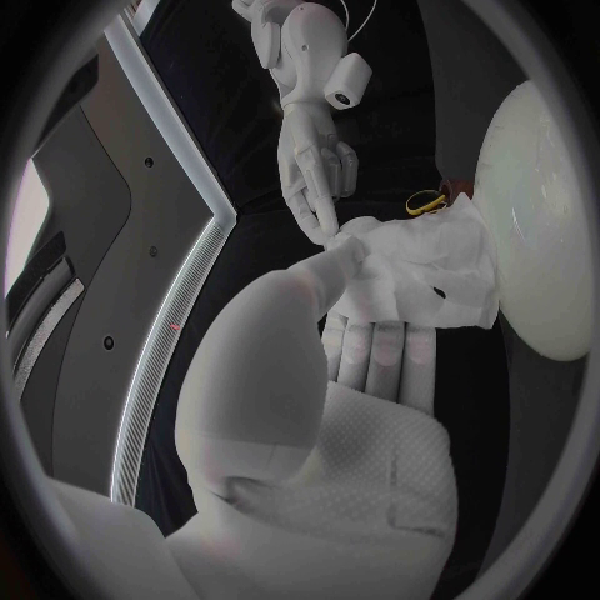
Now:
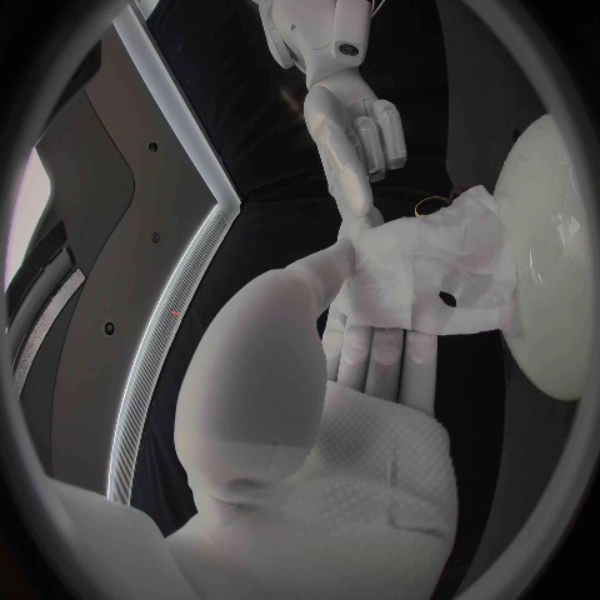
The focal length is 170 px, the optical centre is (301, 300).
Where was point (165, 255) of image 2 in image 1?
[163, 269]
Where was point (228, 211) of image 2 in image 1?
[224, 224]
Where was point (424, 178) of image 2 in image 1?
[415, 177]
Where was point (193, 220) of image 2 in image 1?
[190, 234]
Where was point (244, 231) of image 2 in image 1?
[240, 243]
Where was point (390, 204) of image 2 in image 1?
[383, 205]
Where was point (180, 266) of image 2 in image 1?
[178, 280]
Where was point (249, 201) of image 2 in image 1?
[245, 213]
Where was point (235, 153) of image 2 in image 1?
[230, 166]
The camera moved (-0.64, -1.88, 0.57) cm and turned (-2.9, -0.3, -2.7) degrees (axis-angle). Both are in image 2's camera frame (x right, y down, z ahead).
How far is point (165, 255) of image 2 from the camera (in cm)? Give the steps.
In image 1: (163, 269)
Lens distortion: too large to triangulate
Estimated depth: about 97.6 cm
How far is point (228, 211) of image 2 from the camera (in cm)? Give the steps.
In image 1: (224, 224)
Lens distortion: too large to triangulate
Estimated depth: about 132.4 cm
